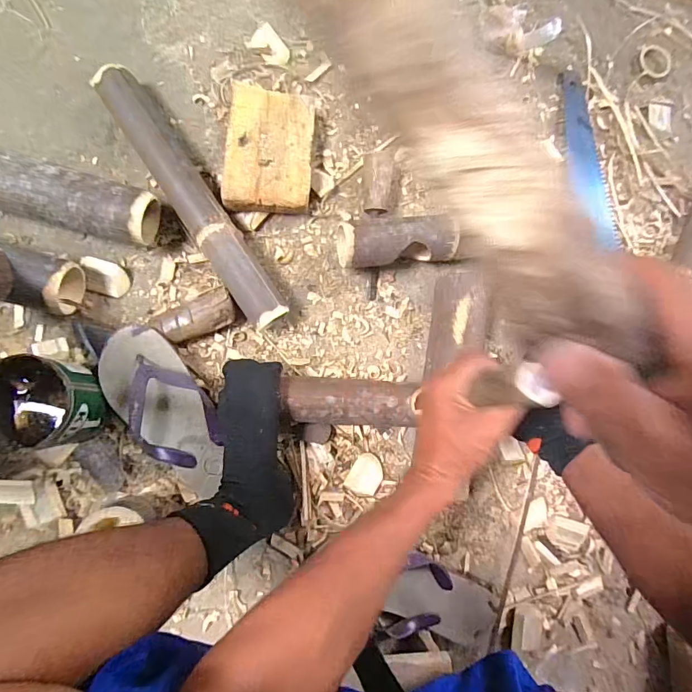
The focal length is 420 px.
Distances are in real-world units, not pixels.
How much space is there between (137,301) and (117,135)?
22.7cm

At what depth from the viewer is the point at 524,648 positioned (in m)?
0.600

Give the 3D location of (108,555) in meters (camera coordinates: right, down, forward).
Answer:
(-0.182, 0.161, 0.324)

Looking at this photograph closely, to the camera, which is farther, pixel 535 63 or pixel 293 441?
pixel 535 63

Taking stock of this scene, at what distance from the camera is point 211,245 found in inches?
21.18

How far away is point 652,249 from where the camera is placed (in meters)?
0.664

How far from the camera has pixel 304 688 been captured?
0.284 meters

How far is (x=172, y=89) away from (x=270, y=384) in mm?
437

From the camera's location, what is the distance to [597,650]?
24.73 inches

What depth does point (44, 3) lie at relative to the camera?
0.563 meters

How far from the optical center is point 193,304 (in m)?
0.551

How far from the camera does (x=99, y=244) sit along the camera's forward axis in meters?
0.560

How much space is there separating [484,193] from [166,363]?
1.557 feet

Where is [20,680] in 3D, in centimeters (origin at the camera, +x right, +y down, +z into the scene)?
(-18.4, 18.9, 23.9)

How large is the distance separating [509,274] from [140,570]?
0.351 m

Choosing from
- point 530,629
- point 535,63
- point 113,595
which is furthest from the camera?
point 535,63

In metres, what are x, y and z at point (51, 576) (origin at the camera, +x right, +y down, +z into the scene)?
(-0.199, 0.156, 0.285)

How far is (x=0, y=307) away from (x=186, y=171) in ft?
0.974

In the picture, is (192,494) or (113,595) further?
(192,494)

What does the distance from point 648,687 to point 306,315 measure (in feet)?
2.468

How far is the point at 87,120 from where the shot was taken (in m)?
0.568

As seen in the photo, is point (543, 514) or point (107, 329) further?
point (543, 514)

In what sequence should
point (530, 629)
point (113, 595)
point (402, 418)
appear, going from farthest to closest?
point (530, 629)
point (402, 418)
point (113, 595)
